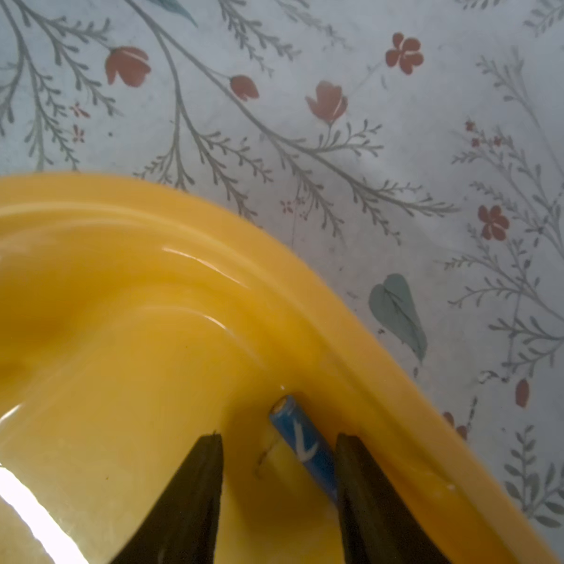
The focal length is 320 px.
* **forward reach from fingertips to the blue battery:** 0.7 cm
* **side offset from the fingertips to the blue battery:** 0.5 cm to the right
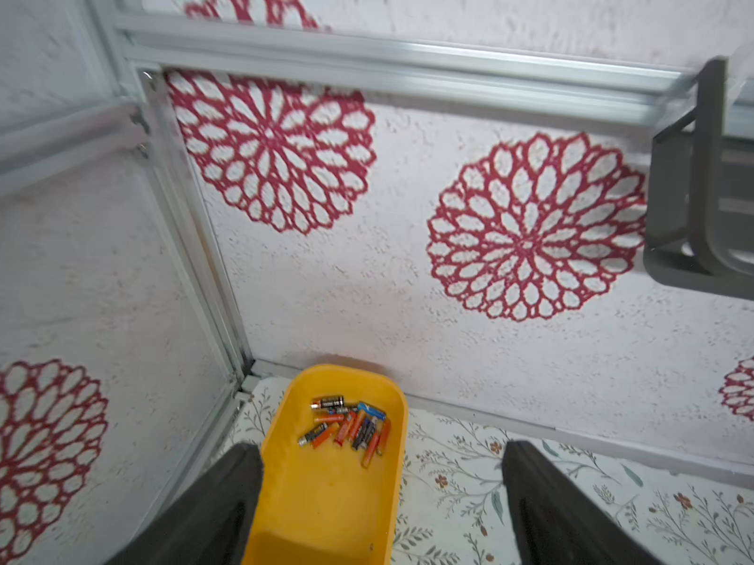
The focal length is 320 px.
* **forward reach from fingertips to the orange battery at pixel (332, 428):** 24.0 cm
* **side offset from the fingertips to the orange battery at pixel (332, 428):** 8.0 cm to the left
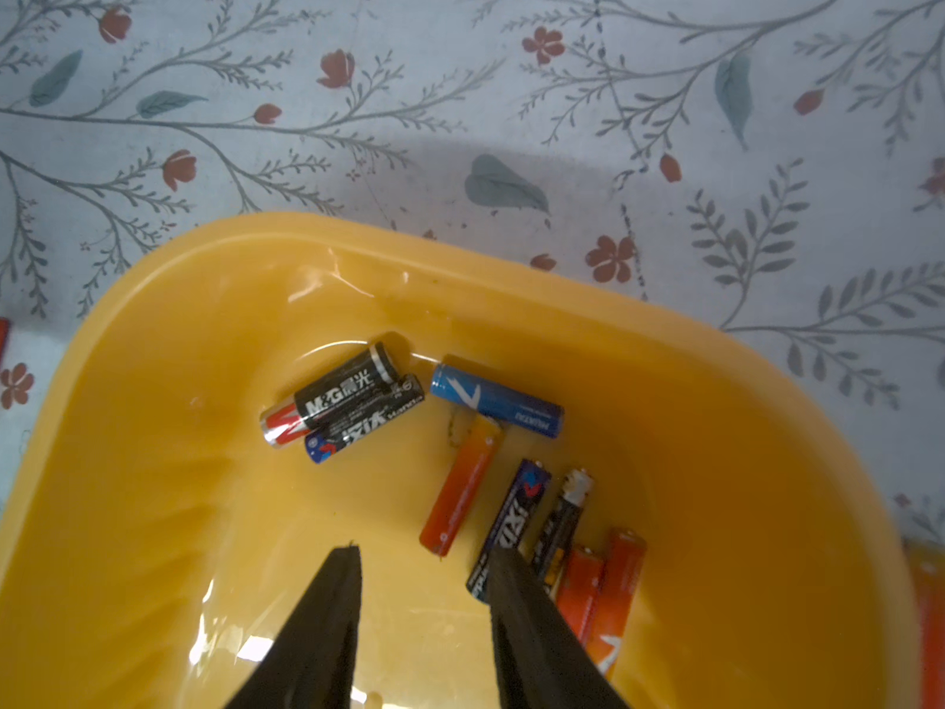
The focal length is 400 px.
* **forward reach from fingertips to the orange battery at pixel (485, 434):** 4.2 cm
* **side offset from the fingertips to the orange battery at pixel (485, 434):** 1.9 cm to the right
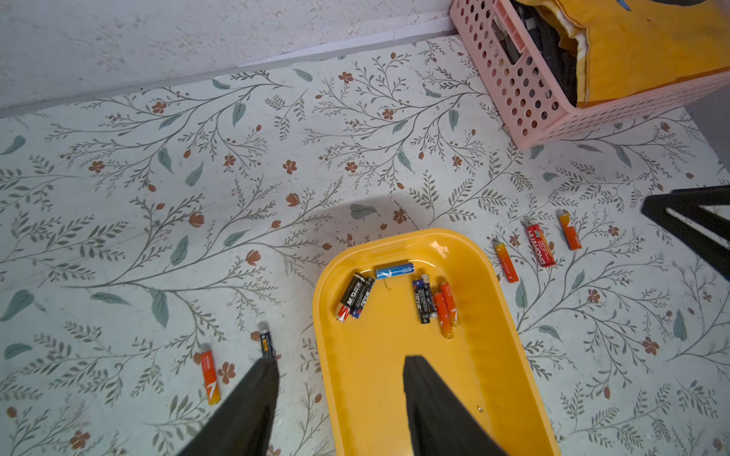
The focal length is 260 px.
* **forward reach from fingertips to the orange battery at pixel (500, 247):** 18.3 cm
* **side offset from the fingertips to the orange battery at pixel (500, 247):** 17.2 cm to the right
